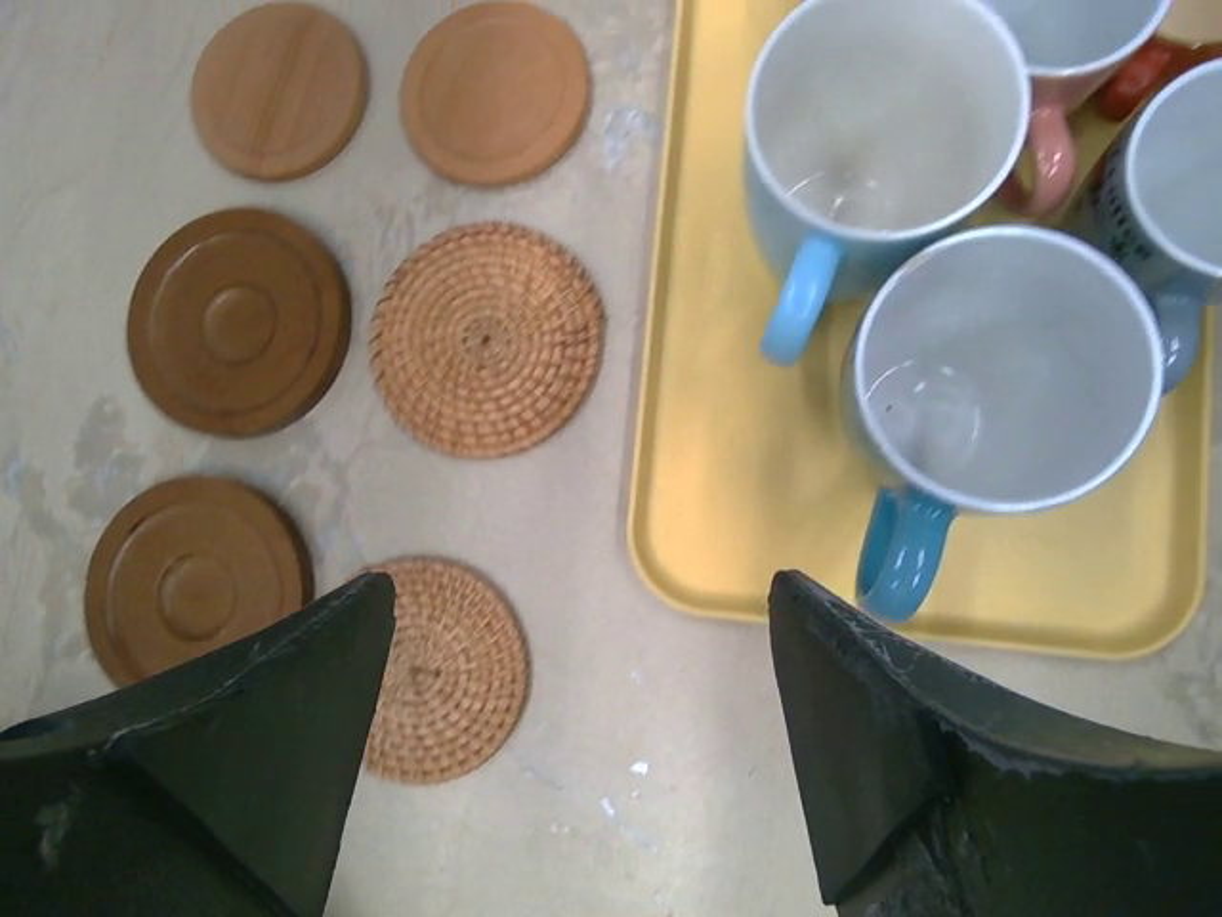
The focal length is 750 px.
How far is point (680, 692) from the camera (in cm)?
31.4
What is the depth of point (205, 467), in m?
0.35
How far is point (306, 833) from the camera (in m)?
0.10
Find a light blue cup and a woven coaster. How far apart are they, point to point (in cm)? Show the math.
Light blue cup: pixel (888, 106), depth ≈ 26.5 cm
Woven coaster: pixel (485, 344), depth ≈ 33.3 cm
Offset across the image ≈ 17.4 cm
Depth offset = 33.3 - 26.5 = 6.8 cm
Total distance = √(offset across the image² + depth offset²) = √(17.4² + 6.8²) = 18.7 cm
